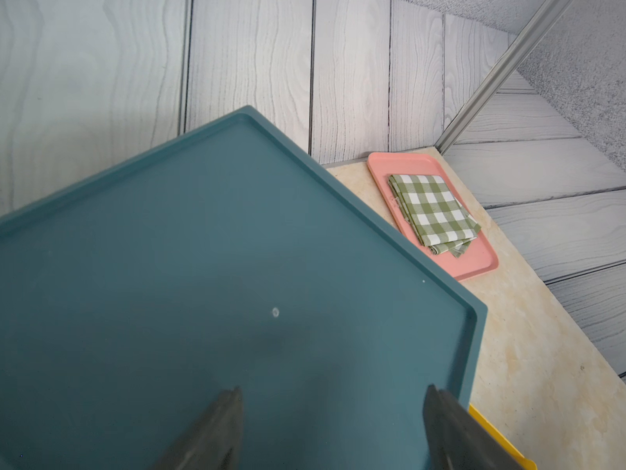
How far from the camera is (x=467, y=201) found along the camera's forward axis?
61.8cm

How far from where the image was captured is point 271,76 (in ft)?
1.19

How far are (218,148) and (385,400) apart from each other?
0.17 metres

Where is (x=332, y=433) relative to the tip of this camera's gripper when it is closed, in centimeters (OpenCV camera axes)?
(0.4, 2.8, 2.0)

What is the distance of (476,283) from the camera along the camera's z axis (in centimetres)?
49.1

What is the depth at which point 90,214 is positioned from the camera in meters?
0.14

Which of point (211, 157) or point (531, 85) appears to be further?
point (531, 85)

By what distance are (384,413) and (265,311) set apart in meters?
0.07

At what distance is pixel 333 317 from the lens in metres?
0.14

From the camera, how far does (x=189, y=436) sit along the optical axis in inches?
2.68

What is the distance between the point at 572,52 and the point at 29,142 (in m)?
0.87

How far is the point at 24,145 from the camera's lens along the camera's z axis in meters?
0.28

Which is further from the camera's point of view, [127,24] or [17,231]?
[127,24]

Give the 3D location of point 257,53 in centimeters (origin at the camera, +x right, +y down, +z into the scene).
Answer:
(-6.6, -20.5, 33.2)

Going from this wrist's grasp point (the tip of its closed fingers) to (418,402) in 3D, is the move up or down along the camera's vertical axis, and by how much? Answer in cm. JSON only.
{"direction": "down", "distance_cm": 2.4}

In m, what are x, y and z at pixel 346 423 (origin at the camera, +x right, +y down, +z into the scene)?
(0.015, 0.081, 0.116)

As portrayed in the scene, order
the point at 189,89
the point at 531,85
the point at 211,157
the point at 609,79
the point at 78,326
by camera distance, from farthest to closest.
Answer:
the point at 531,85 > the point at 609,79 > the point at 189,89 > the point at 211,157 > the point at 78,326

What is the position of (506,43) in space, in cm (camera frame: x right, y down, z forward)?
(41.0, -37.8, 55.4)

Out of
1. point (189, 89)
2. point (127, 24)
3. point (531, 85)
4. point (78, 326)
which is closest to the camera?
point (78, 326)

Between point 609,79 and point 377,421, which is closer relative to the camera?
point 377,421

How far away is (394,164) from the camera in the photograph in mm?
579

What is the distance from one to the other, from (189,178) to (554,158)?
2.367 feet

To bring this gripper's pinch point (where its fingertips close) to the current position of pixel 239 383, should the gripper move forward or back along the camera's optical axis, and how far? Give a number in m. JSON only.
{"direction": "forward", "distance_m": 0.024}

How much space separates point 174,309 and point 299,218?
0.08 m

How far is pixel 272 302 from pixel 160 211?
7.7cm

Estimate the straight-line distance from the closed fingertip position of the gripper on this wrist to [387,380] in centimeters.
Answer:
5.1

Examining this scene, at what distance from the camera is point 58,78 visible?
25.8 centimetres
